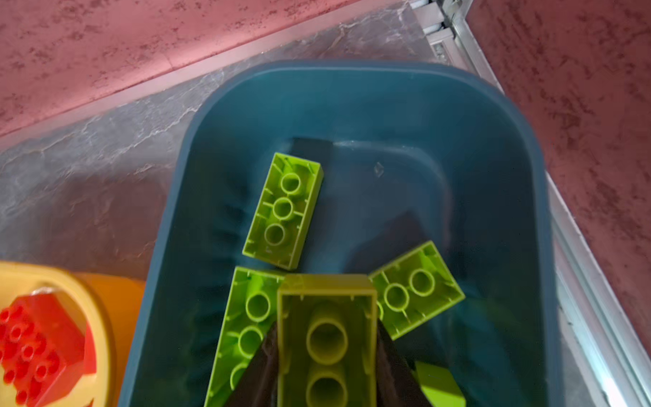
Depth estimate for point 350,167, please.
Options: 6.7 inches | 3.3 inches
6.7 inches
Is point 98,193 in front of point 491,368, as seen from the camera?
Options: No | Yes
No
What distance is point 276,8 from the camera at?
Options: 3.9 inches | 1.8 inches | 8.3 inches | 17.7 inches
8.3 inches
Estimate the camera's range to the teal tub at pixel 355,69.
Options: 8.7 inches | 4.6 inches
4.6 inches
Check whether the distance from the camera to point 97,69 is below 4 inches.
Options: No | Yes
No
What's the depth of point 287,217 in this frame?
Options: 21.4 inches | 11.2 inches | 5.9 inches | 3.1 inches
5.9 inches
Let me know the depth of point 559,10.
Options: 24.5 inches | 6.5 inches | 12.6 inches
6.5 inches
